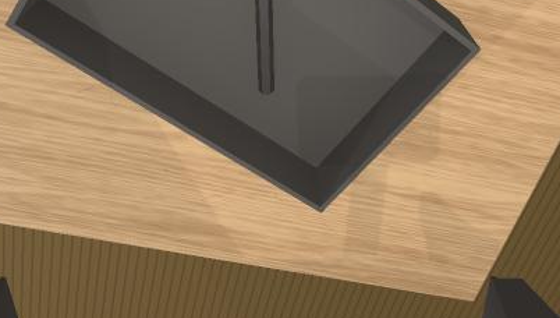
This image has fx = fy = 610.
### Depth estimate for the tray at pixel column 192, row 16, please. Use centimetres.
30.8 cm.

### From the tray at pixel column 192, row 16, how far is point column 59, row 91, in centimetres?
8.9 cm.

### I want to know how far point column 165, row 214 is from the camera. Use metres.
0.384 m.

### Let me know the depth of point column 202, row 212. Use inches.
15.1 in.

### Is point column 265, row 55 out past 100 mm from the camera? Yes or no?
Yes.

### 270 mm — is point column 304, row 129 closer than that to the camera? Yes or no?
No.

